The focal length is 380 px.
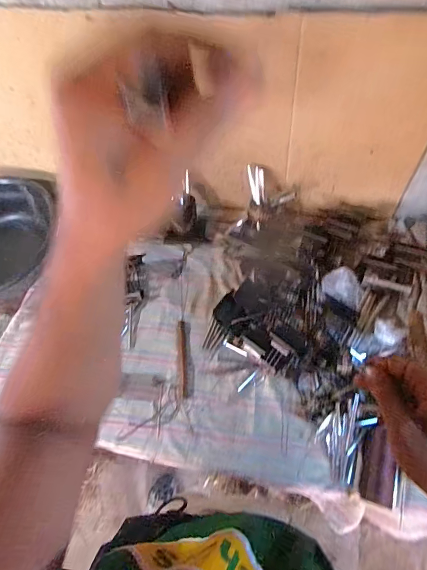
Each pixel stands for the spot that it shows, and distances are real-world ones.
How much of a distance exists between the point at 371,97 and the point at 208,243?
22.86 inches

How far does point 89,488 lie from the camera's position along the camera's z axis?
4.377 feet

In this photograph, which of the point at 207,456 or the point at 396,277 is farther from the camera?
the point at 396,277

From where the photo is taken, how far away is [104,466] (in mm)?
1367

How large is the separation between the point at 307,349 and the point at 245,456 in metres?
0.298

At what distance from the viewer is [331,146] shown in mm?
943

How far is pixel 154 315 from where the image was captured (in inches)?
41.89

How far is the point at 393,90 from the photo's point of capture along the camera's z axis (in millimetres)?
797

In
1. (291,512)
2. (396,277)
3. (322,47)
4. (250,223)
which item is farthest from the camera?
(291,512)

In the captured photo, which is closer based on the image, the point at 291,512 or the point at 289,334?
the point at 289,334

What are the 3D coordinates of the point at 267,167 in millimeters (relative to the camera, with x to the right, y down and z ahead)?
(147, -320, 1032)

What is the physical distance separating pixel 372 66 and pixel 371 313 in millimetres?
571

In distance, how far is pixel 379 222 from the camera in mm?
1081

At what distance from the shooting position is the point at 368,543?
1.230m

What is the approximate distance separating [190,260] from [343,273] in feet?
1.476

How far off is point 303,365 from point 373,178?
526 millimetres

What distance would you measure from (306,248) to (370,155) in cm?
28.5

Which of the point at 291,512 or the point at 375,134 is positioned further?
the point at 291,512

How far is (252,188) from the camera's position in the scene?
1.028 m

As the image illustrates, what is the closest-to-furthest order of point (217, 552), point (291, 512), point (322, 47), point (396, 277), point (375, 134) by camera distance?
1. point (217, 552)
2. point (322, 47)
3. point (375, 134)
4. point (396, 277)
5. point (291, 512)

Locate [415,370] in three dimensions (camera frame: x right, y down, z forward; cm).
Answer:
(18.2, 7.7, 34.0)

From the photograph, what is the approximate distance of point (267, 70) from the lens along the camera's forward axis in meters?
0.795

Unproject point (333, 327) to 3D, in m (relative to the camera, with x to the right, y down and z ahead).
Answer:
(0.303, 0.106, 0.947)
